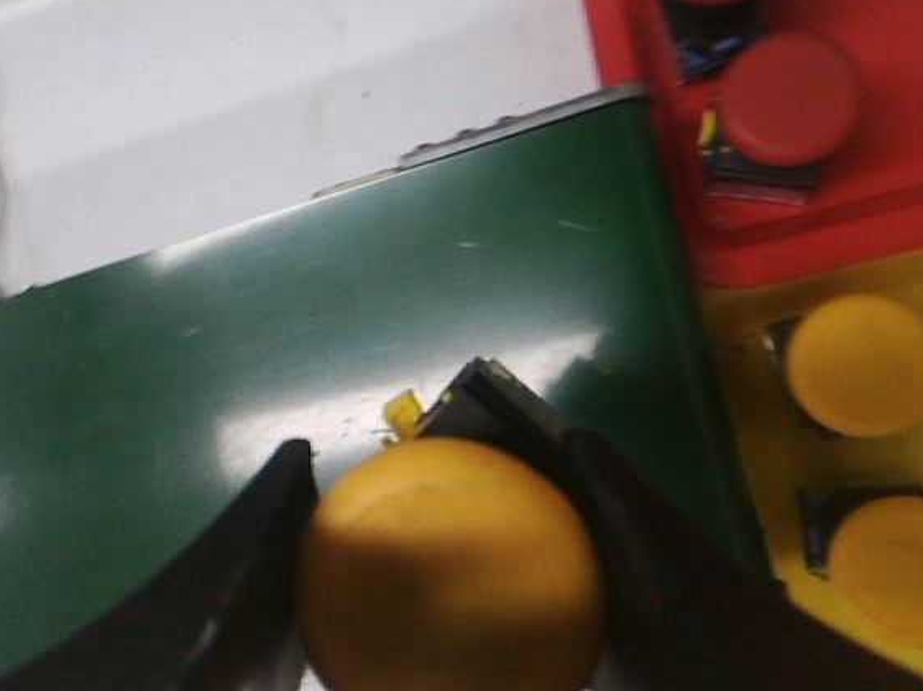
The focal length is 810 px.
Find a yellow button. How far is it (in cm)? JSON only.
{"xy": [864, 361], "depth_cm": 21.3}
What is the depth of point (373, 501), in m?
0.093
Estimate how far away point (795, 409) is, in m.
0.278
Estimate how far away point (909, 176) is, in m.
0.281
